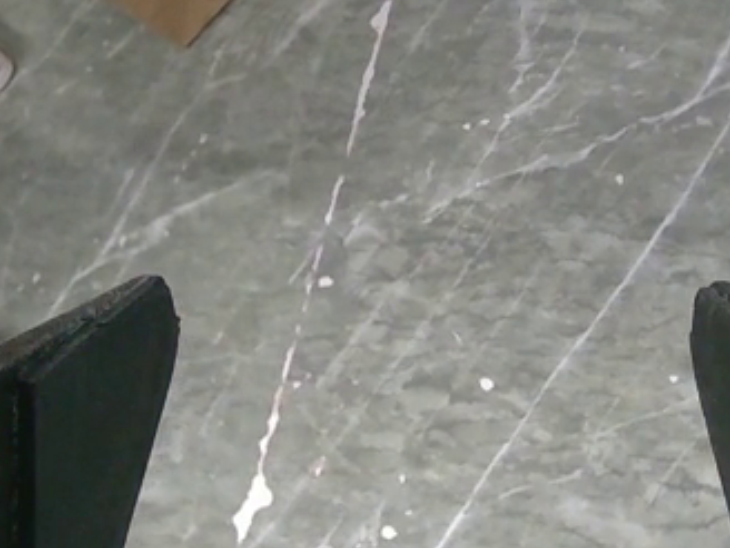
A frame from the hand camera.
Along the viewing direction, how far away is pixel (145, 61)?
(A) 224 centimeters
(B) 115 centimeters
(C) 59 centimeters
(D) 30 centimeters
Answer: C
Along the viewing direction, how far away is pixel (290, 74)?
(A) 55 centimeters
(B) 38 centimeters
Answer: A
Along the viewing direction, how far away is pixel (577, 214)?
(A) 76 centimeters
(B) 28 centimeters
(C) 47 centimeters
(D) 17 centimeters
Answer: C
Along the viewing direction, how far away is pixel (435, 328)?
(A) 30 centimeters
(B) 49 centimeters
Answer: B
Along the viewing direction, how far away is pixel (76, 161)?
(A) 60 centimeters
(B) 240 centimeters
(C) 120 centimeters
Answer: A
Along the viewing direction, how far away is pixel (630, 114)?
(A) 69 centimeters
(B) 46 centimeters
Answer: B
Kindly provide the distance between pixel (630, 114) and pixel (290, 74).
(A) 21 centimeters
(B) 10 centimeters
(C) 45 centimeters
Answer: A
